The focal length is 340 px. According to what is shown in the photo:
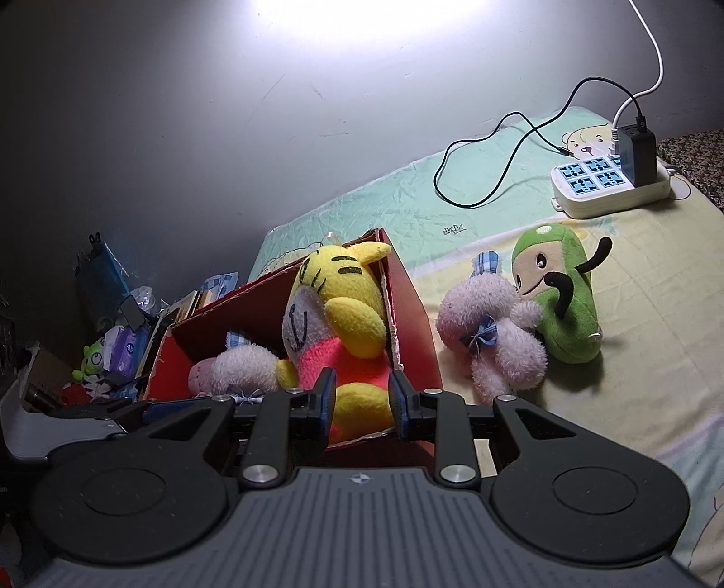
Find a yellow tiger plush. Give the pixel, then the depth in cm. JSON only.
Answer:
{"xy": [344, 308], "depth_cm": 20.1}

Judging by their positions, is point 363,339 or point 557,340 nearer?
point 363,339

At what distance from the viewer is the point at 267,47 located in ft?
1.539

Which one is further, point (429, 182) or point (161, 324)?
point (161, 324)

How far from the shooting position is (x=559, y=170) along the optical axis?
14.71 inches

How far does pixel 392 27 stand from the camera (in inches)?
17.80

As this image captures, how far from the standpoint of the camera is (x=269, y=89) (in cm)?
52.7

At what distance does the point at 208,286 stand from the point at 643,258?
802 mm

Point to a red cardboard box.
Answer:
(416, 317)

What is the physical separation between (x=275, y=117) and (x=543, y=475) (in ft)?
2.188

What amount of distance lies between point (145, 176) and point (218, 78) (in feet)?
0.962

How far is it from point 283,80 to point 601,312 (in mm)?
608

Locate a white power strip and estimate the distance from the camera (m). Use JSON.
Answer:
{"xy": [607, 190], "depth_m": 0.309}

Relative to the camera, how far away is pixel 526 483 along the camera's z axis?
50mm

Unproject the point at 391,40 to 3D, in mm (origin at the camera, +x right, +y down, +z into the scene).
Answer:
(50, -445, 468)

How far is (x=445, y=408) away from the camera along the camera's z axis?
87 mm

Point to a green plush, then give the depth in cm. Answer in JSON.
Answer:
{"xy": [566, 299], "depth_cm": 21.9}

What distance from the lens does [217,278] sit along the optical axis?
2.403 ft

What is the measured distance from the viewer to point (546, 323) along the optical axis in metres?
0.240

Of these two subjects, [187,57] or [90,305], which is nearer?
[187,57]

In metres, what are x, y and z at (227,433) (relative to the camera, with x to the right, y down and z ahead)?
(-0.035, 0.037, 0.078)

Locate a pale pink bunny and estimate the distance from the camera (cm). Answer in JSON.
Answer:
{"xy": [245, 367], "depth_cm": 27.6}
